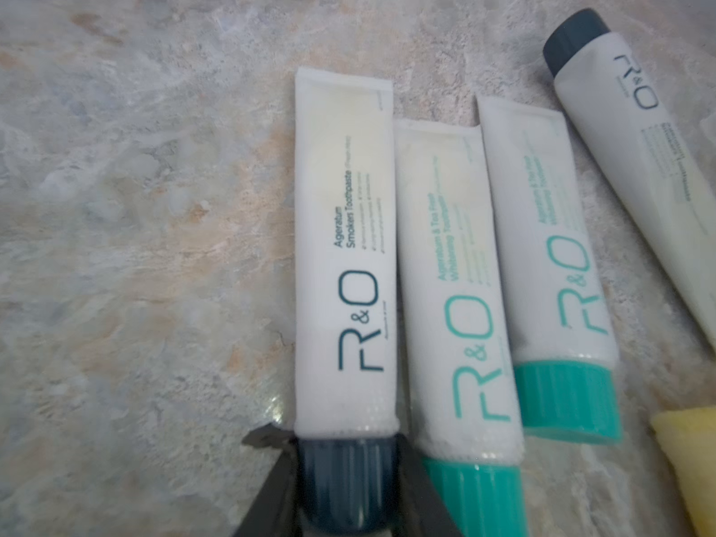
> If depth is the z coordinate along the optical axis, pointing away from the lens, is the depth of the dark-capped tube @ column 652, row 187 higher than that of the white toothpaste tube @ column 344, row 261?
yes
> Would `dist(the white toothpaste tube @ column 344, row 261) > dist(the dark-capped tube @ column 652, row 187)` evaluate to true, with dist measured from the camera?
no
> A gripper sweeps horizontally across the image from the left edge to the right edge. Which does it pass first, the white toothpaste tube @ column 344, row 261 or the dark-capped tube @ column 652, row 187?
the white toothpaste tube
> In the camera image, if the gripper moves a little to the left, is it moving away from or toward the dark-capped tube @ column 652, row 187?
away from
